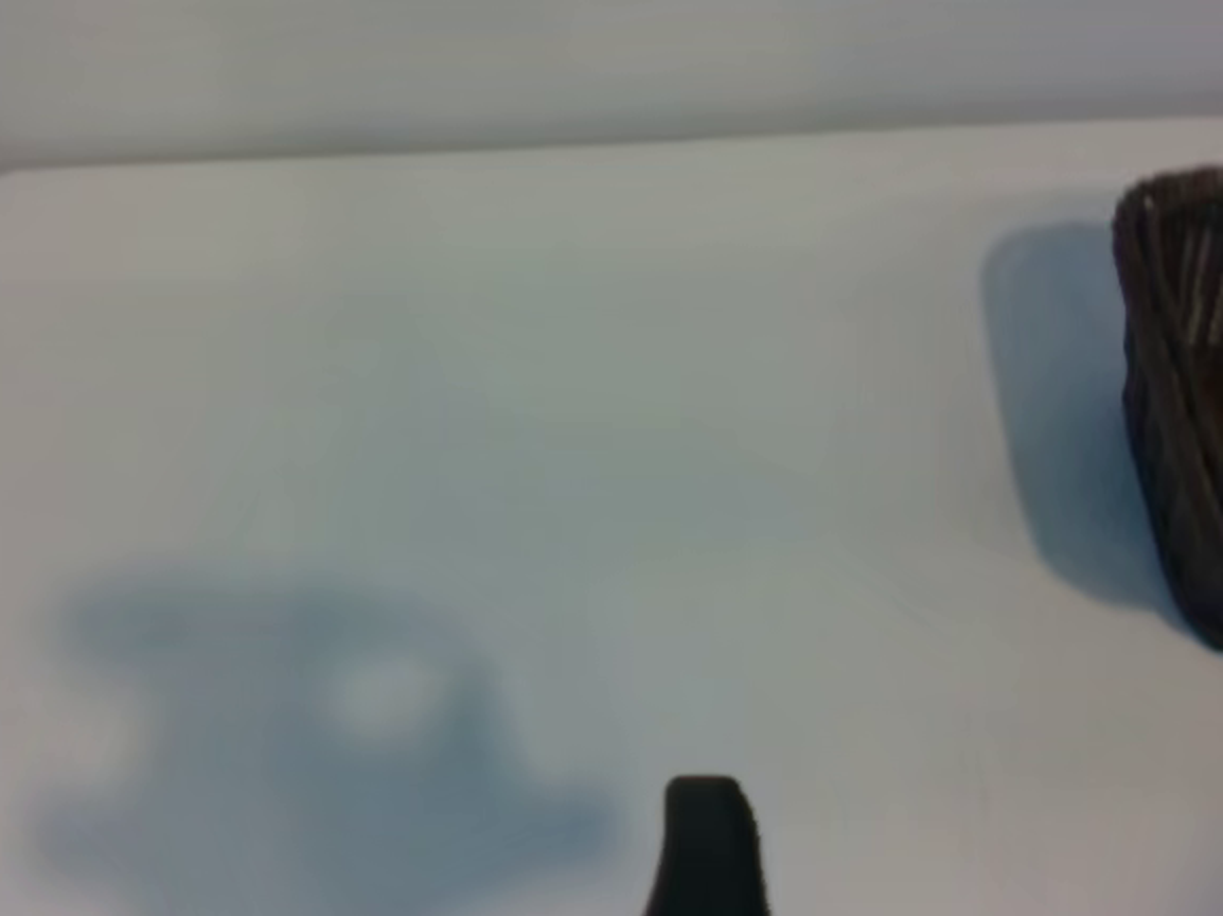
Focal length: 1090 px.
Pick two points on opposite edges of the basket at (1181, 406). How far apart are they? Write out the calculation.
Physical size: about 19.6 cm
Edge pixels: (1166, 172), (1166, 586)
Apparent size = 586 - 172 = 414 px
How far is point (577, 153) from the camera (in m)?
0.618
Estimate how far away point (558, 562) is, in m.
0.476
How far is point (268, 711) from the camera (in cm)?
44.3
